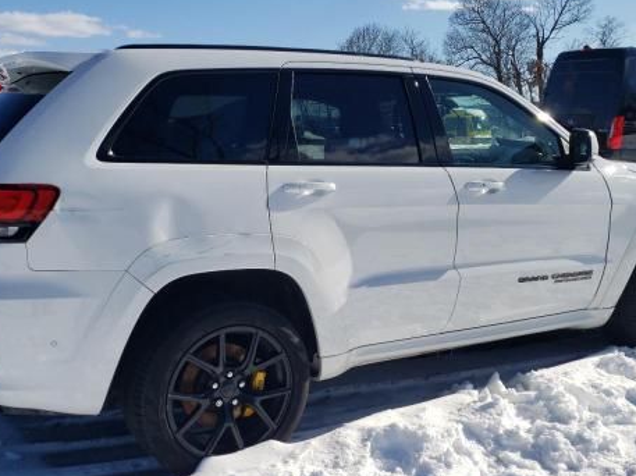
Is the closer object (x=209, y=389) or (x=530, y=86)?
(x=209, y=389)

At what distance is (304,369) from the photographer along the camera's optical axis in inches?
124

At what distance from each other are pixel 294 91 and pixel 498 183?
1217 mm

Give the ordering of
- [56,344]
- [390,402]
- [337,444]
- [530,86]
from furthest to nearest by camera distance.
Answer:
[530,86] > [390,402] > [337,444] > [56,344]

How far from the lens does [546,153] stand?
13.3 ft

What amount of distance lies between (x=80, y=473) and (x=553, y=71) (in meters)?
10.8

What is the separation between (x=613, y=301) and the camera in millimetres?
4353

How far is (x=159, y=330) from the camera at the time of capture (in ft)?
9.27

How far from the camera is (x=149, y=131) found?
284cm

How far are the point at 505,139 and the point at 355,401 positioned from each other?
1.68 m

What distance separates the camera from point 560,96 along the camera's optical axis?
38.3 ft

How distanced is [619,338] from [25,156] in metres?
3.76

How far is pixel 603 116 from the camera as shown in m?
11.1

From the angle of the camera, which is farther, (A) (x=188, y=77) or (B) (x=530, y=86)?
(B) (x=530, y=86)

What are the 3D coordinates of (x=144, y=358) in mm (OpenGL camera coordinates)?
(-707, -489, -2802)

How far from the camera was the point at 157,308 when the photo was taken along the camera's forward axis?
9.45 feet

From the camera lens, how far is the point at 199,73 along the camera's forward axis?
2.99m

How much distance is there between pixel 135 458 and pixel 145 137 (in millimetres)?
1535

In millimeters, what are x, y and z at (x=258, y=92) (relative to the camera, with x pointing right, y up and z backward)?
(-266, 641, -3122)

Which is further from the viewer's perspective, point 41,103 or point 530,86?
point 530,86

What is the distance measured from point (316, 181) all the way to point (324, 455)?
3.94 feet

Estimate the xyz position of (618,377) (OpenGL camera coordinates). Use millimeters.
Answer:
(1676, -782, -3946)

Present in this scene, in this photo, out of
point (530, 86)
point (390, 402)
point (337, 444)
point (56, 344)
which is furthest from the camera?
point (530, 86)
